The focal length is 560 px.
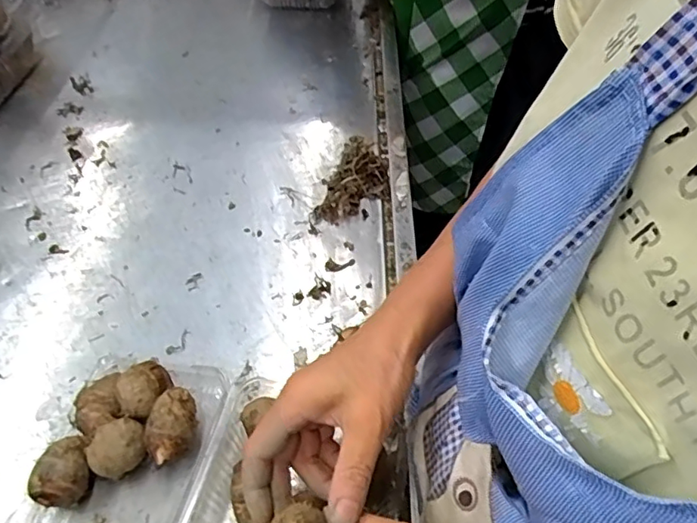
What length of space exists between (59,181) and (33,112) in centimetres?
11.8

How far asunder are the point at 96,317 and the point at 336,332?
8.26 inches

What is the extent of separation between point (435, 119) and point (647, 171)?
0.605 meters

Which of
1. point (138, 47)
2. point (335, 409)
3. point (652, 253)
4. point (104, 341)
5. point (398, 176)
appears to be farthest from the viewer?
point (138, 47)

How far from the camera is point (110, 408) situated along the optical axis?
41.1cm

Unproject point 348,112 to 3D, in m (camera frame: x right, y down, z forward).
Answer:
(0.000, -0.173, 0.644)

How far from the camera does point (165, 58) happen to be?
0.701 metres

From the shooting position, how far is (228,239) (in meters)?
0.541

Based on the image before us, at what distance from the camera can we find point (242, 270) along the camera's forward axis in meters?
0.522

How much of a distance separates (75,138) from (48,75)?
150 mm

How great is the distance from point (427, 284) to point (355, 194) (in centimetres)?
23.9

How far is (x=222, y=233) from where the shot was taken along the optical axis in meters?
0.545

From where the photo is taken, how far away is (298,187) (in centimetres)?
58.2

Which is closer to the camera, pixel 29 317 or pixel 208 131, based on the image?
pixel 29 317

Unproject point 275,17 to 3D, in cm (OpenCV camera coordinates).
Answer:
(-9.7, -32.3, 73.8)

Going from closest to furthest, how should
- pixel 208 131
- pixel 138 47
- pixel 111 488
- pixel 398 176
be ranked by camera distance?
pixel 111 488 < pixel 398 176 < pixel 208 131 < pixel 138 47

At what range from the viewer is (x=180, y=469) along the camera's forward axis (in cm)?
41.9

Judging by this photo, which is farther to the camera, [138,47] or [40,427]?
[138,47]

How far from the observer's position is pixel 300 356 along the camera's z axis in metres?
0.473

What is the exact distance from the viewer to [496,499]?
289mm

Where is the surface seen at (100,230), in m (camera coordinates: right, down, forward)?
(-0.241, -0.030, 0.541)

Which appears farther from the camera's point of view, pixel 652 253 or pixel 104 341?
pixel 104 341

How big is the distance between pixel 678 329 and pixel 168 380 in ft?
1.150
